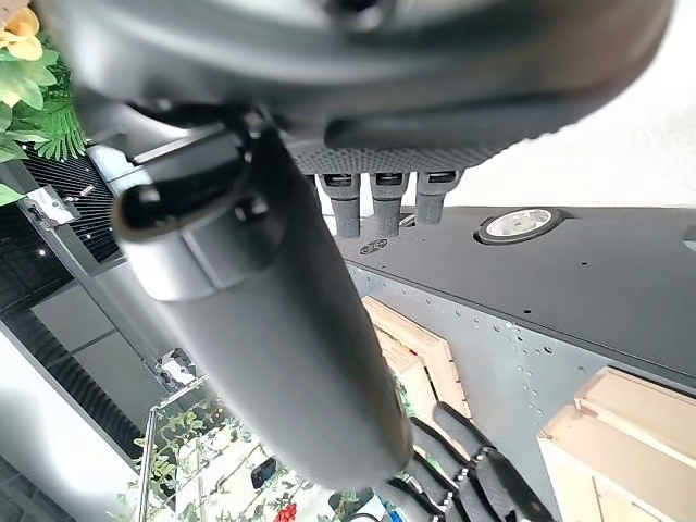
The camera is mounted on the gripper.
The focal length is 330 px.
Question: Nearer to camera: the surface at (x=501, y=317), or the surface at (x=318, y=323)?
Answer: The surface at (x=318, y=323).

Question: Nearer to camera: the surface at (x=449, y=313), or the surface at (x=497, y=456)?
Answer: The surface at (x=497, y=456).

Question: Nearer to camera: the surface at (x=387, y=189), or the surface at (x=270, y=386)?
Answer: The surface at (x=270, y=386).

